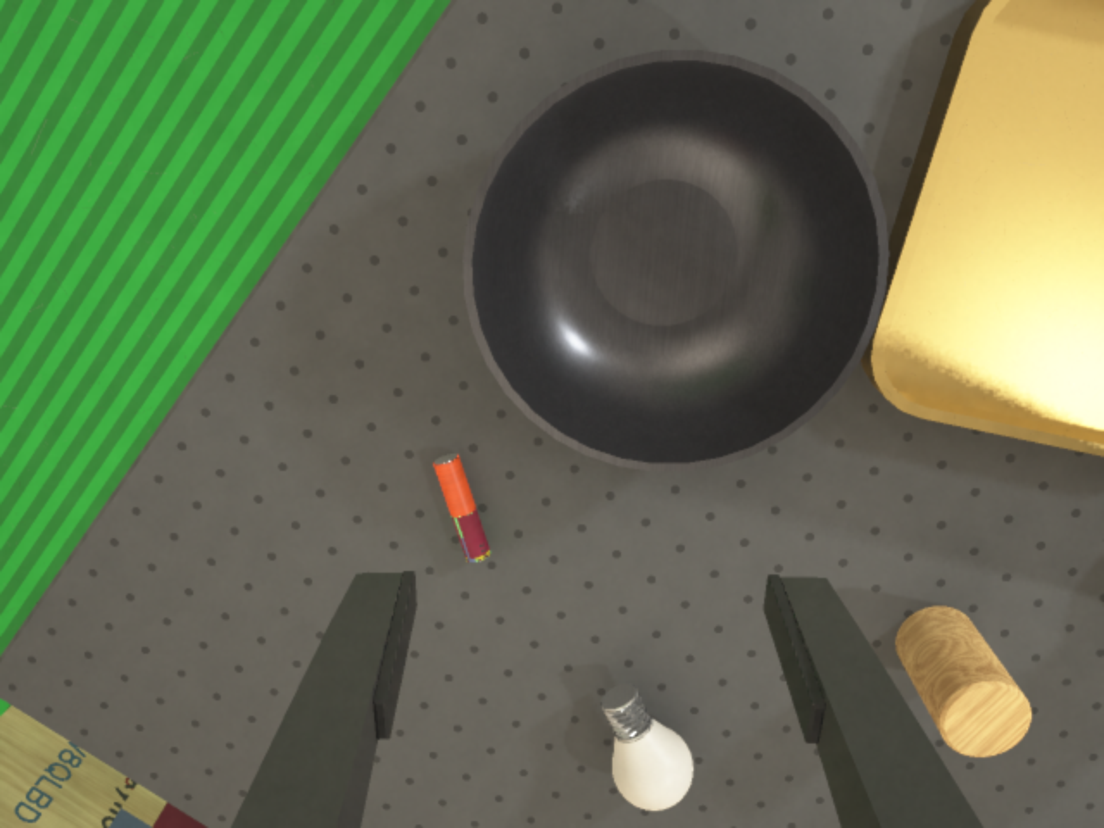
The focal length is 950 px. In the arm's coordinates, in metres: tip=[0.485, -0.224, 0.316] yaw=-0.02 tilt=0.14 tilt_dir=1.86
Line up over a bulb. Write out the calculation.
Bulb: pixel (646, 752)
Going straight down, the gripper lands at: (592, 293)
Offset right in the image ~ 0.027 m
Offset up in the image ~ -0.184 m
Image right, in the arm's axes = (cos(yaw), sin(yaw)) = (cos(-0.02), sin(-0.02)) = (1.000, -0.020)
Image up, in the arm's axes = (-sin(yaw), cos(yaw)) = (0.020, 1.000)
Move = offset right * image right + offset up * image up = 0.027 * (1.000, -0.020) + (-0.184) * (0.020, 1.000) = (0.023, -0.185) m
New position = tip + move = (0.485, -0.224) + (0.023, -0.185) = (0.508, -0.409) m
Distance to move = sqrt(0.023**2 + (-0.185)**2) = 0.186 m
Lined up before the move (within 0.02 m)? 0.186 >= 0.02, so no
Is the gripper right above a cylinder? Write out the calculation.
Cylinder: pixel (961, 682)
Going straight down, the gripper lands at: (592, 293)
Offset right in the image ~ 0.137 m
Offset up in the image ~ -0.130 m
Image right, in the arm's axes = (cos(yaw), sin(yaw)) = (cos(-0.02), sin(-0.02)) = (1.000, -0.020)
Image up, in the arm's axes = (-sin(yaw), cos(yaw)) = (0.020, 1.000)
Move = offset right * image right + offset up * image up = 0.137 * (1.000, -0.020) + (-0.130) * (0.020, 1.000) = (0.134, -0.133) m
New position = tip + move = (0.485, -0.224) + (0.134, -0.133) = (0.619, -0.357) m
Distance to move = sqrt(0.134**2 + (-0.133)**2) = 0.189 m
Lined up (within 0.02 m)? 0.189 >= 0.02, so no
